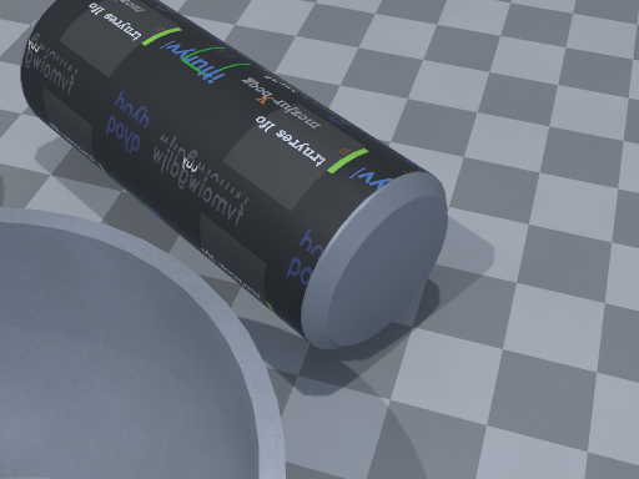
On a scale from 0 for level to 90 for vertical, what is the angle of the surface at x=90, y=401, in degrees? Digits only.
56
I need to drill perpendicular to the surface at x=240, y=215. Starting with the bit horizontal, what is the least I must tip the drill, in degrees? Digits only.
32
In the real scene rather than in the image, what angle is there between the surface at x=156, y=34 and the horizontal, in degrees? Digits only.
1
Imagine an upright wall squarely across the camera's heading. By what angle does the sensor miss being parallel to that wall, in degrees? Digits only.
46
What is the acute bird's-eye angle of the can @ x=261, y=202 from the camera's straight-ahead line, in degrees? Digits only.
45
